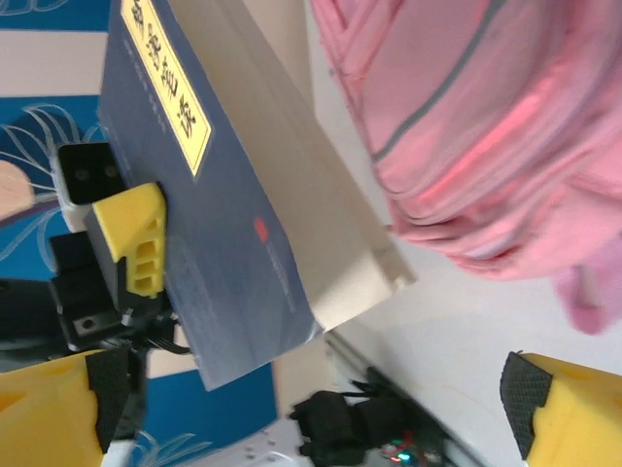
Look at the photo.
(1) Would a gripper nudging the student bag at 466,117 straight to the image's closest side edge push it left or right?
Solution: right
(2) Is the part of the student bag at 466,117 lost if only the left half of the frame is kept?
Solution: yes
